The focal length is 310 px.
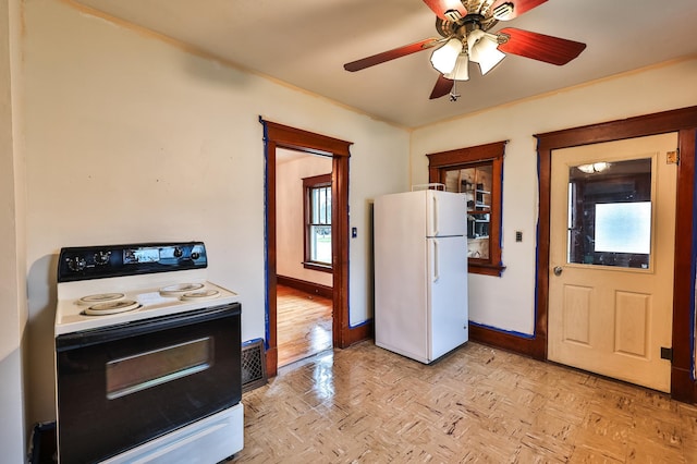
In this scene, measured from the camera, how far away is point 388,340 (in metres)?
3.17

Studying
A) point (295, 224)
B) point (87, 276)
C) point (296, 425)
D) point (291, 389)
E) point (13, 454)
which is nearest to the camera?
point (13, 454)

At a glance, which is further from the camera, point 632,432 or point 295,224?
point 295,224

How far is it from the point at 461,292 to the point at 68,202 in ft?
10.3

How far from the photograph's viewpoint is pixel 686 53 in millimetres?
2195

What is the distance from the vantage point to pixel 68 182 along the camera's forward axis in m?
1.72

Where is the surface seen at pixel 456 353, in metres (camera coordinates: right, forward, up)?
(1.09, 3.11, -1.22)

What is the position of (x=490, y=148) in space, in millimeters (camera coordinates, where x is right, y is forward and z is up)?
(1481, 3229, 868)

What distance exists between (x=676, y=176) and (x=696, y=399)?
5.29 feet

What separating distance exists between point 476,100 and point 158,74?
2702mm

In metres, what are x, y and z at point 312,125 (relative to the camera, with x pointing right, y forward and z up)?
(-0.34, 2.90, 0.99)

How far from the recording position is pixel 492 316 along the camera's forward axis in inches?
128

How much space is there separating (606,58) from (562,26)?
703 millimetres

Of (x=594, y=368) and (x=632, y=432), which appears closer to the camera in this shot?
(x=632, y=432)

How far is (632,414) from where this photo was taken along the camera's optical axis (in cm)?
212

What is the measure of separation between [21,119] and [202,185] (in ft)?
3.02

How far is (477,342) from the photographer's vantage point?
337cm

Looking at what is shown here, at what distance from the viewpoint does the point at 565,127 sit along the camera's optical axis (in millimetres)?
2783

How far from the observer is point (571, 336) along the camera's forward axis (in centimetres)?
279

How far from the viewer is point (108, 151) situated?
6.05ft

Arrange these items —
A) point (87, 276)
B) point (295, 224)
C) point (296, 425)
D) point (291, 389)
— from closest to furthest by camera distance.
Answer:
point (87, 276)
point (296, 425)
point (291, 389)
point (295, 224)

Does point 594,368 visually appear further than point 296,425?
Yes

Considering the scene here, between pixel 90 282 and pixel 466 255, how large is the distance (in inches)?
119
